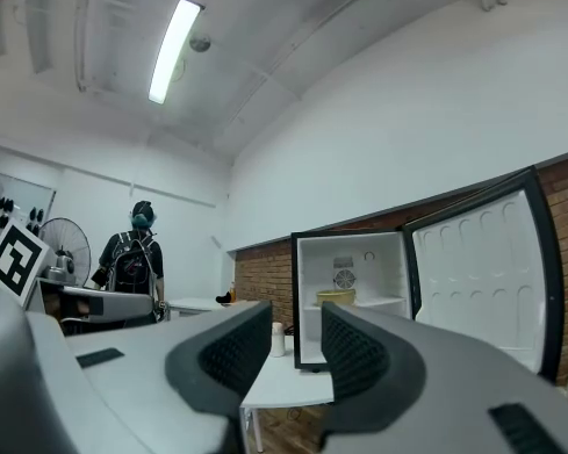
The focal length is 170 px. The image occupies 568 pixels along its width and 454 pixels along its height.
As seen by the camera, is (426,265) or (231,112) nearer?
(426,265)

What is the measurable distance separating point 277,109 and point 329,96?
841 mm

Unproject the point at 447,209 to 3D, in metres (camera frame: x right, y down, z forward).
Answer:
(0.437, -0.042, 0.356)

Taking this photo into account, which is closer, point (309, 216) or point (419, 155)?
point (419, 155)

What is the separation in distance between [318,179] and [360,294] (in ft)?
3.227

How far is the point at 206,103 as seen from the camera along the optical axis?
6.455ft

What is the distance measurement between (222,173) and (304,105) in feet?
5.984

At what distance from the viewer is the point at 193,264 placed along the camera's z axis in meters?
2.287

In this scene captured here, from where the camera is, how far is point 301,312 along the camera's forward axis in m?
0.538

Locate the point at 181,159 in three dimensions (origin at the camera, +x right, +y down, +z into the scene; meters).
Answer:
(-1.627, -1.044, 2.460)

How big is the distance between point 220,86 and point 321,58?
1234 millimetres

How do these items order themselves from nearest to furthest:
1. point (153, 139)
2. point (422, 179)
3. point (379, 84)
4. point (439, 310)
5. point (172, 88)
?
point (439, 310) → point (422, 179) → point (379, 84) → point (172, 88) → point (153, 139)

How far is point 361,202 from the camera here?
1.080m

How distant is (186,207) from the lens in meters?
2.409

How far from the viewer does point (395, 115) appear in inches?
36.71

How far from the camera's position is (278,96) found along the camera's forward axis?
72.79 inches

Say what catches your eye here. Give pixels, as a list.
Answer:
- container (332, 297)

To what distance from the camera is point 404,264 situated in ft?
1.699
